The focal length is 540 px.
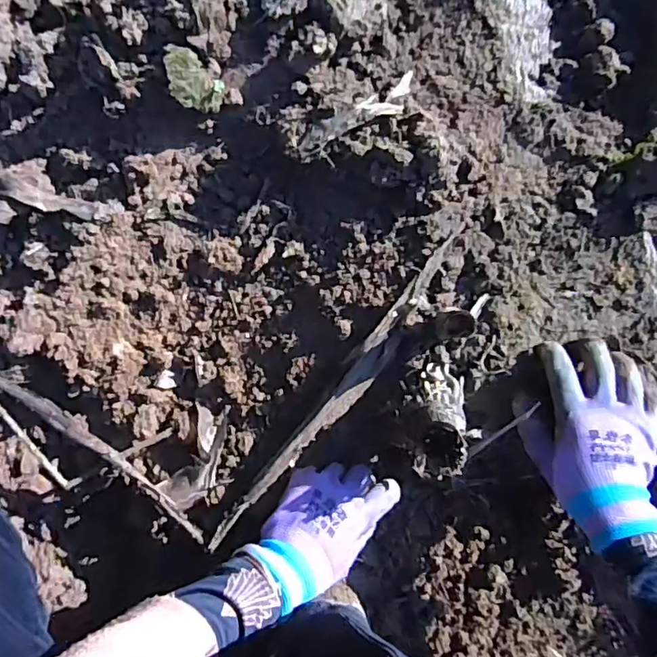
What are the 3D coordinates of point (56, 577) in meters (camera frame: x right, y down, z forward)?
(-0.290, 0.266, 0.575)

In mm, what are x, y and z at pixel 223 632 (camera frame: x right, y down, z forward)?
(-73, 212, 376)

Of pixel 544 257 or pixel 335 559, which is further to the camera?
pixel 544 257

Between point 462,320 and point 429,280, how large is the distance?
0.225 feet

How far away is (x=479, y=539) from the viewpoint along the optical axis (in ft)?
1.79

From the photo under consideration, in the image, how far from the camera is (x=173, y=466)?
0.53 metres

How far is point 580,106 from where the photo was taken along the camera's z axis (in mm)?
530

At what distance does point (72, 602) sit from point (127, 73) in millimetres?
543

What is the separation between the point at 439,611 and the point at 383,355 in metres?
0.27

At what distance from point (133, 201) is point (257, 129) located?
142 mm

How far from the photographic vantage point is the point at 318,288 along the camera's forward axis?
504 mm

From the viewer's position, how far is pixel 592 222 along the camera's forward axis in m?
0.51

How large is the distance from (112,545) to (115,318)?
0.821 ft

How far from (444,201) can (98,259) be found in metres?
0.34

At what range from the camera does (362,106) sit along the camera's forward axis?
48.8 cm

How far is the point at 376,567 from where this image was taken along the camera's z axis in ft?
1.76

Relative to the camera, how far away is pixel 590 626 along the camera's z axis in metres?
0.52

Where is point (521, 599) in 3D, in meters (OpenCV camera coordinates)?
(0.188, 0.264, 0.525)

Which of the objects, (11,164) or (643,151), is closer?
(643,151)

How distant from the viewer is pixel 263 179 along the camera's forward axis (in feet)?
1.78
